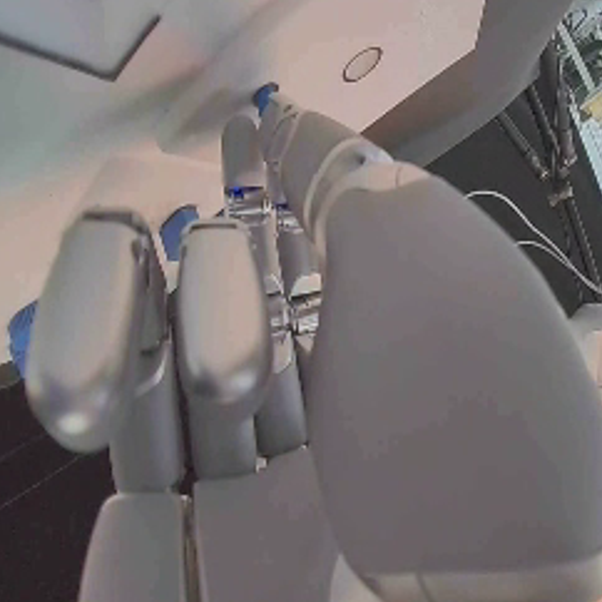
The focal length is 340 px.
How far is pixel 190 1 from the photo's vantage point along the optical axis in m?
0.074

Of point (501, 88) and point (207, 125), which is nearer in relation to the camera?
point (207, 125)

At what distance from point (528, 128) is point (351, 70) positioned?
2.083ft

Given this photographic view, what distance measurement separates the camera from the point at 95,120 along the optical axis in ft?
0.313

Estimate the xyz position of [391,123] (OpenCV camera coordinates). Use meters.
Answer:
(0.076, -0.122, 0.262)

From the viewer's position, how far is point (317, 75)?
0.136m

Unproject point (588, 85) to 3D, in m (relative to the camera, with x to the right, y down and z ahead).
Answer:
(2.303, -1.359, 1.793)

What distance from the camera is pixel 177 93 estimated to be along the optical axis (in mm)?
105

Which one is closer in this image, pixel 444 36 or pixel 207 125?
pixel 207 125

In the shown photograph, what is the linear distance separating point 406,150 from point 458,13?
253 mm

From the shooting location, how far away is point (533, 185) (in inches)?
21.78

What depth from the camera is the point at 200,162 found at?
153mm

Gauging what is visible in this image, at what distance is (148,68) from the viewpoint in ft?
0.290

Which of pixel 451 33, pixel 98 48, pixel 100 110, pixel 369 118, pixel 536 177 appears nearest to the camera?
pixel 98 48

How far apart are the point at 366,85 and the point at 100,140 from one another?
137 mm

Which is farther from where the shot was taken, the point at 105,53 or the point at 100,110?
the point at 100,110

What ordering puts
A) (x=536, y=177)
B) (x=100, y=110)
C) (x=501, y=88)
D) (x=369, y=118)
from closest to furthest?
(x=100, y=110) < (x=369, y=118) < (x=501, y=88) < (x=536, y=177)

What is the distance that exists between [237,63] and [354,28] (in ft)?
0.171

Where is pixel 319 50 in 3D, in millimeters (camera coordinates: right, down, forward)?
(5, -81, 120)

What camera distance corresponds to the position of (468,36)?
0.176 m

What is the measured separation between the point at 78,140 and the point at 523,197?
0.715 meters

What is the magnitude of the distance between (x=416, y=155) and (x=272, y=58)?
1.275 feet

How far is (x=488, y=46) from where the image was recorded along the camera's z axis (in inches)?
8.23
